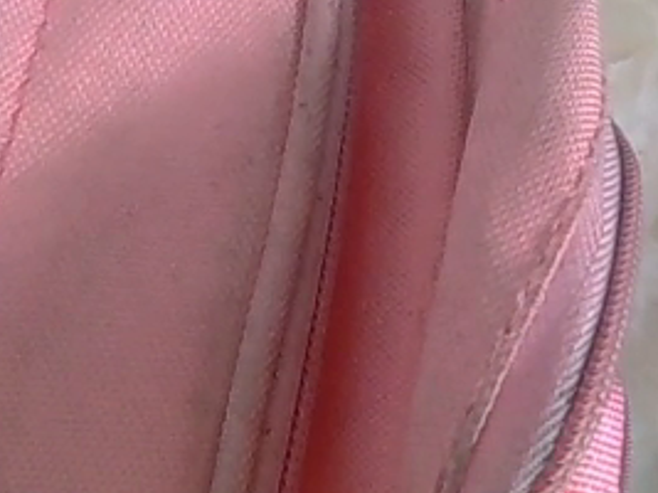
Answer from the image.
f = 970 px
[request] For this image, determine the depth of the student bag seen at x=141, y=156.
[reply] 5.0 inches
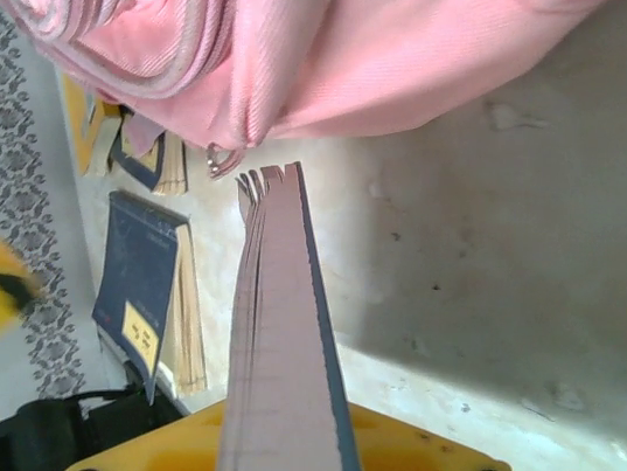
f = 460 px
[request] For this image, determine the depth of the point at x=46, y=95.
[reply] 26.0 inches
